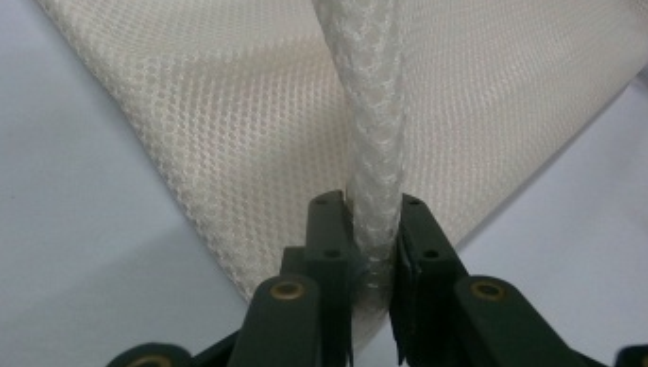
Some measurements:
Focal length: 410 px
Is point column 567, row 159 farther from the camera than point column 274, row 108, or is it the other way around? point column 567, row 159
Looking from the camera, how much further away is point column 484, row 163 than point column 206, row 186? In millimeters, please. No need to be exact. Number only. 73
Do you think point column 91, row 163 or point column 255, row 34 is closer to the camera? point column 91, row 163
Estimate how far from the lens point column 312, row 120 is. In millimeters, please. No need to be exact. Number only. 175
